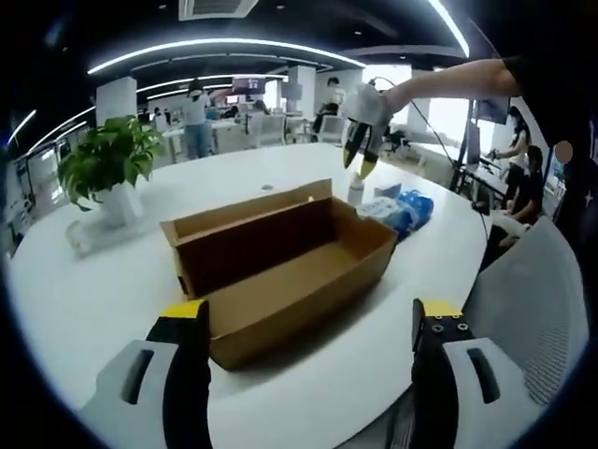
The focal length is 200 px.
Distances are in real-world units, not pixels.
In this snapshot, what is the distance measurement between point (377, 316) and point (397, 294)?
0.198 ft

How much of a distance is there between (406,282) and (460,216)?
0.424m

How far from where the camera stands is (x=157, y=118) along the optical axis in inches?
139.94

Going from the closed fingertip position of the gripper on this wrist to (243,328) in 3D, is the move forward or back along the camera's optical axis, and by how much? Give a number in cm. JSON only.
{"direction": "forward", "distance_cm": 2.0}

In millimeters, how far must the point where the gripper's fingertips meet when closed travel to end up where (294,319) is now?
88

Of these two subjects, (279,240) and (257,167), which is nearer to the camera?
(279,240)

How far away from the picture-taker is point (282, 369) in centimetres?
18.1

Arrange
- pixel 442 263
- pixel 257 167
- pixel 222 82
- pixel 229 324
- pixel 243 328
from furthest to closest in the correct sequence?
pixel 222 82
pixel 257 167
pixel 442 263
pixel 229 324
pixel 243 328

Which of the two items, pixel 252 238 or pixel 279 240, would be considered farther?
pixel 279 240

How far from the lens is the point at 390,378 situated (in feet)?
0.545

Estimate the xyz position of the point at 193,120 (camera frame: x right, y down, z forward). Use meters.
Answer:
(-1.514, -1.290, 2.097)

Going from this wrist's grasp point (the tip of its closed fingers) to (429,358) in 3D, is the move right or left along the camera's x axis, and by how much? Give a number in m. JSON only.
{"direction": "right", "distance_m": 0.053}

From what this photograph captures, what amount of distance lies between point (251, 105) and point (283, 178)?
3108mm

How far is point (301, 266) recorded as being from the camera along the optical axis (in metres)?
0.334

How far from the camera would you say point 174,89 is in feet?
13.674

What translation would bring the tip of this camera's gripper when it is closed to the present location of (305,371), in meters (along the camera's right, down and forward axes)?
(0.000, 0.131, 0.056)

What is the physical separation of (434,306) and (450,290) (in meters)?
0.287

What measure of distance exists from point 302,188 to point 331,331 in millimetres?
322

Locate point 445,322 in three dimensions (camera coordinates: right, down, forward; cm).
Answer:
(6.9, 5.2, 7.0)

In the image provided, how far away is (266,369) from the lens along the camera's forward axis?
180 mm

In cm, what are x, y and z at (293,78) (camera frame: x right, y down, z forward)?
(-45.9, -470.0, 551.5)

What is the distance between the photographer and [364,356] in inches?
7.76

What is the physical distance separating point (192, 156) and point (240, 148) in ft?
2.735

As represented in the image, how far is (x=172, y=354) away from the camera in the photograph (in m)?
0.050

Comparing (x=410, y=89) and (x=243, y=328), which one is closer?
(x=243, y=328)

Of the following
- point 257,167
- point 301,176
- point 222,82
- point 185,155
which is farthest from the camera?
point 222,82

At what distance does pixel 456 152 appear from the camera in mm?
2192
